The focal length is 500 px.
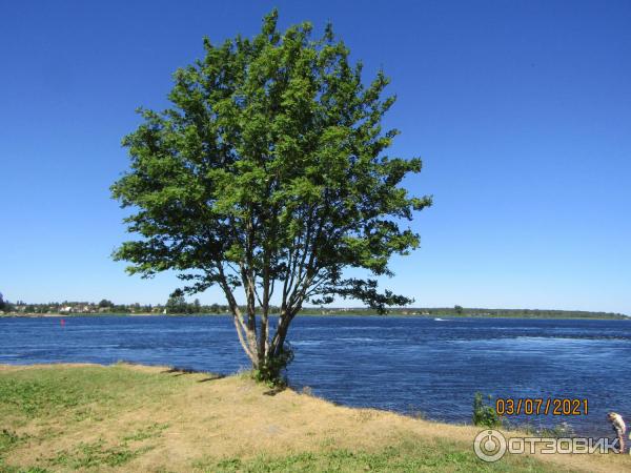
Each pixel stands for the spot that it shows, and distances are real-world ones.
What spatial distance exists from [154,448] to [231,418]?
128 inches

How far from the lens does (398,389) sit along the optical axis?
1430 inches

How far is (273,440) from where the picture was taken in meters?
15.3

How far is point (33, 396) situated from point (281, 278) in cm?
1213

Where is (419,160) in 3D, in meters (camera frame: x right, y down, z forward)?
(4.44, -3.27, 21.30)

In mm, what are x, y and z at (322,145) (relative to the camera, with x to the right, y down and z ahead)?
(270, -3595, 19641)

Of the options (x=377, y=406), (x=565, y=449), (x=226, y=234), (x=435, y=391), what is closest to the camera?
(x=565, y=449)

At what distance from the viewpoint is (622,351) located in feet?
257

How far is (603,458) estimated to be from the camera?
1359 cm

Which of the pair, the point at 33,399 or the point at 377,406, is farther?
the point at 377,406

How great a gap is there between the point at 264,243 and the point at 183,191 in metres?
3.95

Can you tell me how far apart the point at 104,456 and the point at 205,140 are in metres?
13.4

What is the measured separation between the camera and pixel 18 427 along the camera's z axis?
17.6 meters

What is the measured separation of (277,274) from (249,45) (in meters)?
10.8

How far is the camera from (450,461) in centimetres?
1266

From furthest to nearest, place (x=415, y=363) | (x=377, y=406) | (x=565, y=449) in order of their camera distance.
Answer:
(x=415, y=363) → (x=377, y=406) → (x=565, y=449)

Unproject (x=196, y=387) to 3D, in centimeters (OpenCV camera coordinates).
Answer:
(-541, 684, 2252)

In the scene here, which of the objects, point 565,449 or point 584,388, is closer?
point 565,449

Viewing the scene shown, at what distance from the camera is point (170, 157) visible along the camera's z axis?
70.7ft

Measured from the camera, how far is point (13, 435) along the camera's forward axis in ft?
54.4

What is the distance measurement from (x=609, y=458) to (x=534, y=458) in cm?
224

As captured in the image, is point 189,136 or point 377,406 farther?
point 377,406

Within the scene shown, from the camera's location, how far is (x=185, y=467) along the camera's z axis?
13.3m
